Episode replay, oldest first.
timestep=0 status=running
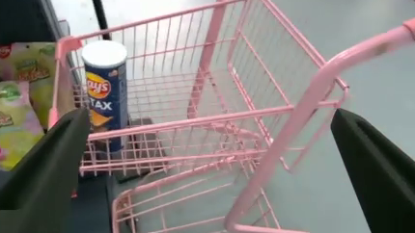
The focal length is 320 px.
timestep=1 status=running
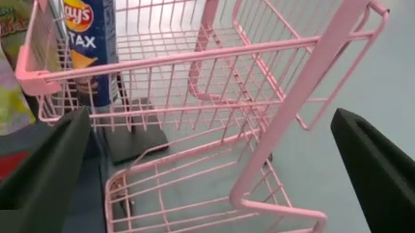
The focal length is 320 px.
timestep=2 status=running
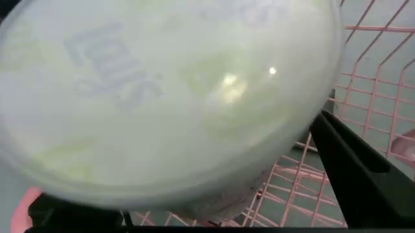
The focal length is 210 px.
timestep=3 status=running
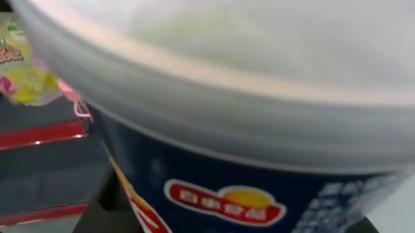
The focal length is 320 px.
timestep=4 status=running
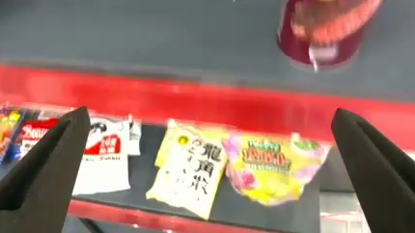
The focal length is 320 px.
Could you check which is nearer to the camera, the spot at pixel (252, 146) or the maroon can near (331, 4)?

maroon can near (331, 4)

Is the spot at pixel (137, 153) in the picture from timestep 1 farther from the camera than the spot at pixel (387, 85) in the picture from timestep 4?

Yes.

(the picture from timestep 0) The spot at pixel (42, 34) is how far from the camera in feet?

2.3

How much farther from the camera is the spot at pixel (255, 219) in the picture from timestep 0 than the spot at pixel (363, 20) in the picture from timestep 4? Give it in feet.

3.1

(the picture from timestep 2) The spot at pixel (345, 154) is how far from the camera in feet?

0.3

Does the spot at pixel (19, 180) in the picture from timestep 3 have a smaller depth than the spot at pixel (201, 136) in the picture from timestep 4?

No.

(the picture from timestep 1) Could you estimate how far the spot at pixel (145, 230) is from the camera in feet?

3.0

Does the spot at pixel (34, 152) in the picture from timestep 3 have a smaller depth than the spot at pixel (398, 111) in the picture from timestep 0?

Yes.

